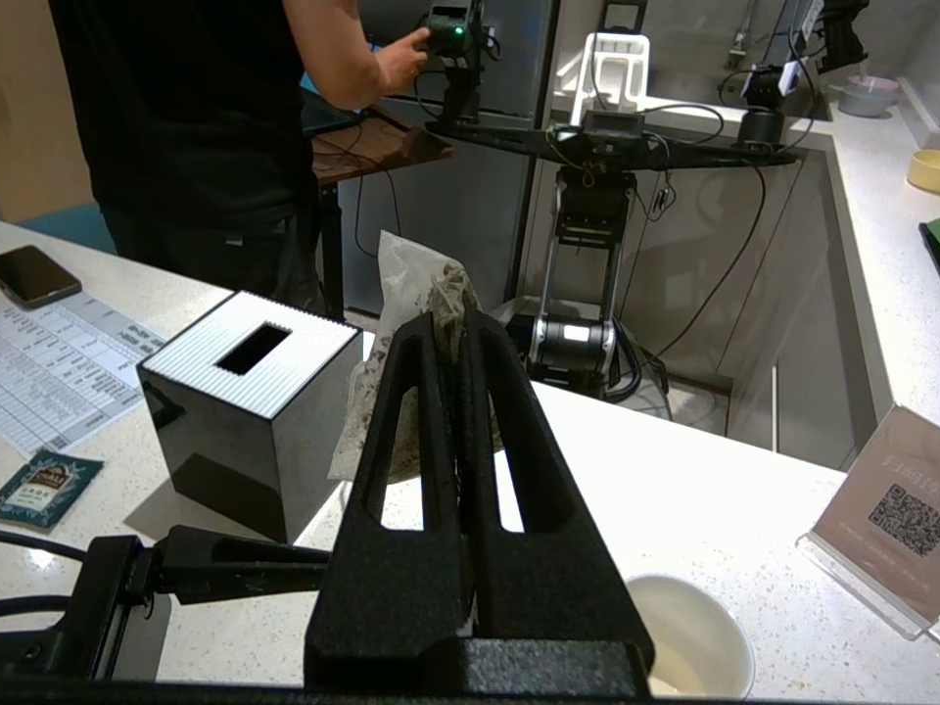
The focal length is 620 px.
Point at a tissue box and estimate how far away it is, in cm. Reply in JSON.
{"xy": [244, 380], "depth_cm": 48.3}
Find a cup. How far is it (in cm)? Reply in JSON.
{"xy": [705, 662], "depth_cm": 38.8}
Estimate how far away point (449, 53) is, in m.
1.19
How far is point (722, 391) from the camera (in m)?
1.76
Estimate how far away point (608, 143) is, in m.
1.22
